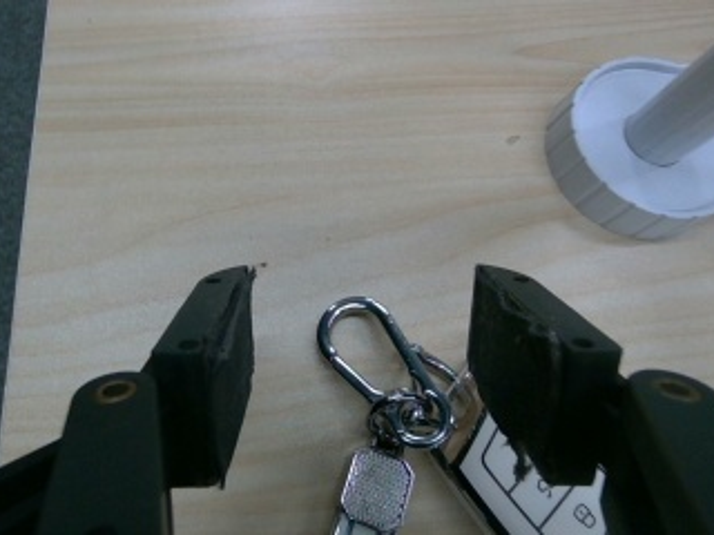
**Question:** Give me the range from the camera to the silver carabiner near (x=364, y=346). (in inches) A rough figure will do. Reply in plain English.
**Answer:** The silver carabiner near (x=364, y=346) sits about 5 inches away.

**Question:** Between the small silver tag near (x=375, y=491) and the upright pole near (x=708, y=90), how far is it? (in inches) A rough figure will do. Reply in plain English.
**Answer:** ~5 inches

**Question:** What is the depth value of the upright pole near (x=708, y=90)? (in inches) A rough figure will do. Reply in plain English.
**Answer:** Roughly 5 inches.

